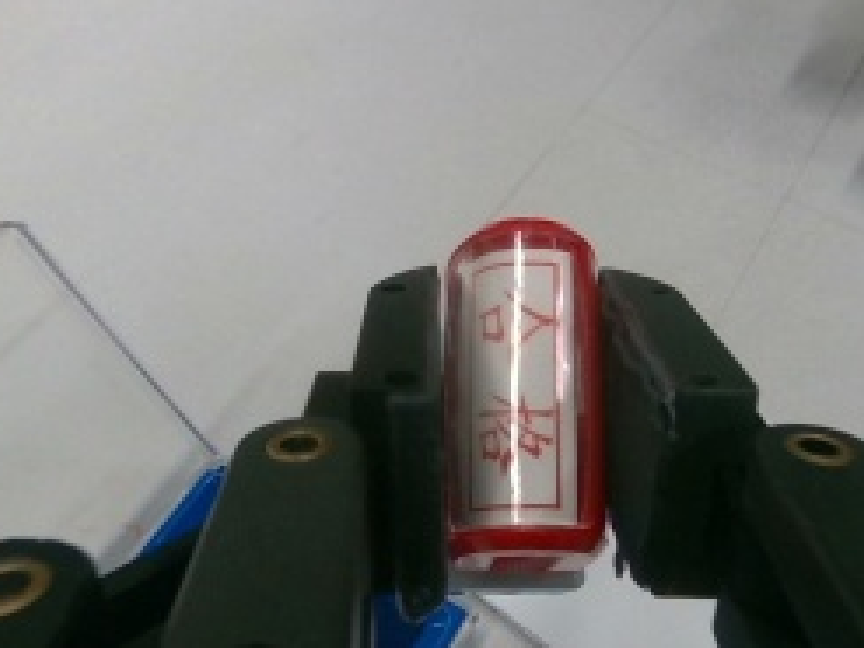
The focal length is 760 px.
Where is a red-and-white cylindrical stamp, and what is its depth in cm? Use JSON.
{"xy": [522, 397], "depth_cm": 10.2}
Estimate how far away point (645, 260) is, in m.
0.279
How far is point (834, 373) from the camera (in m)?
0.257
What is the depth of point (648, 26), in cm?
35.7
